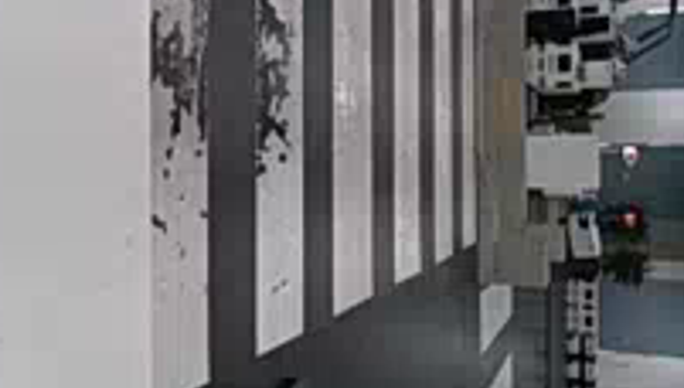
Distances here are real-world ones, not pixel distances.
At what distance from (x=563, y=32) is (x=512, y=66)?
1917mm

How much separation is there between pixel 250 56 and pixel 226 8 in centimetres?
21.0

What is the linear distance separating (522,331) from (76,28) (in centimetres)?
939.3

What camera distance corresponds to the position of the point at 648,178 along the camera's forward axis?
45.377 feet

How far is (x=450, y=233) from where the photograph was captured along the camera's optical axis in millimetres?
5439

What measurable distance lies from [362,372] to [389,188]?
0.97 meters

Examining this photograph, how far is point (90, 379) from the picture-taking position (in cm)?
54.6

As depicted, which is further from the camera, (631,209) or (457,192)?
(631,209)

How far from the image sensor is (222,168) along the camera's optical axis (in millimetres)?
2286

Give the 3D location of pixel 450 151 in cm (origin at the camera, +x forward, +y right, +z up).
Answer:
(541.8, 75.8, 30.9)

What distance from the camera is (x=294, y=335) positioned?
283.8 centimetres

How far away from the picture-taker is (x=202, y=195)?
2.17 meters

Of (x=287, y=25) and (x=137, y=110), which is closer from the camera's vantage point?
(x=137, y=110)

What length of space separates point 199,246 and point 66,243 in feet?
5.40

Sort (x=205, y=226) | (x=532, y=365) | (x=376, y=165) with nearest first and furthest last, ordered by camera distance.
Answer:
(x=205, y=226) < (x=376, y=165) < (x=532, y=365)

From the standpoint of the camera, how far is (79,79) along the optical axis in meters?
0.53

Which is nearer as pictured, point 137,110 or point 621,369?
point 137,110

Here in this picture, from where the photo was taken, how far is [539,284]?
654.9cm

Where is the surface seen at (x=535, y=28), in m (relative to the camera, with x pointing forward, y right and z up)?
(9.030, 2.266, 1.968)

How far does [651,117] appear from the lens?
1363.7 centimetres

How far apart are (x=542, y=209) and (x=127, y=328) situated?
9540mm

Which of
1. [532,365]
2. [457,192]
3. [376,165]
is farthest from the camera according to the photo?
[532,365]

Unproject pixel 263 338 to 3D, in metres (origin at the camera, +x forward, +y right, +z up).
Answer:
(2.578, -0.277, -0.501)
